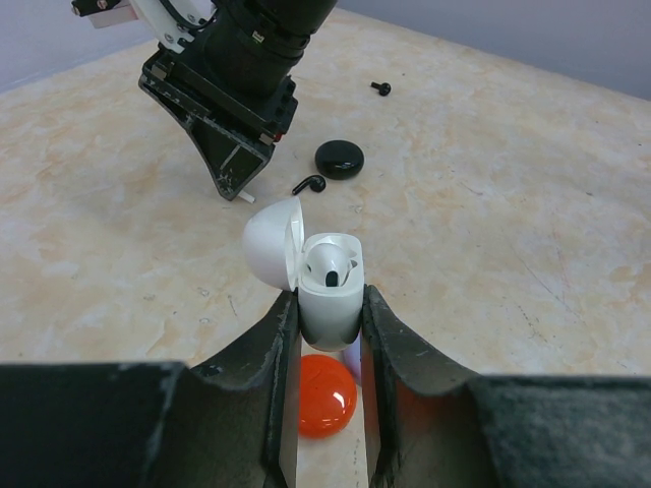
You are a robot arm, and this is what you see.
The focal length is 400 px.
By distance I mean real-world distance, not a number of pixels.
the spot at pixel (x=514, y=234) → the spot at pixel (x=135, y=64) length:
51.7 centimetres
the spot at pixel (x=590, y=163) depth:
44.4 centimetres
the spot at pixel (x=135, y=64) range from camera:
53.0 centimetres
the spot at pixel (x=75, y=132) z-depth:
41.7 centimetres
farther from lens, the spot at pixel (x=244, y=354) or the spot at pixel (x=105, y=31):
The spot at pixel (x=105, y=31)
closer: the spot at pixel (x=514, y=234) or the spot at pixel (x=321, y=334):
The spot at pixel (x=321, y=334)
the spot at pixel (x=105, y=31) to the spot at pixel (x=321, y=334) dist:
60.3 centimetres
